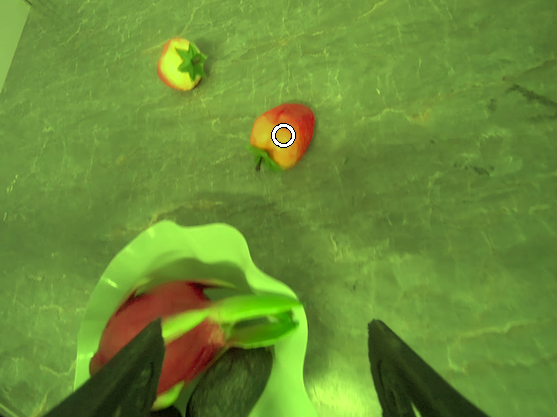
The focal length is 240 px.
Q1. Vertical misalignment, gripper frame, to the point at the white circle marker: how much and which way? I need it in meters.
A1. up 0.041

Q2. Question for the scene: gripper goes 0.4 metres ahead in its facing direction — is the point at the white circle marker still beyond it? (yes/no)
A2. no

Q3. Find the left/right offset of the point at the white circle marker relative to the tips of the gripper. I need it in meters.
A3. right 0.020

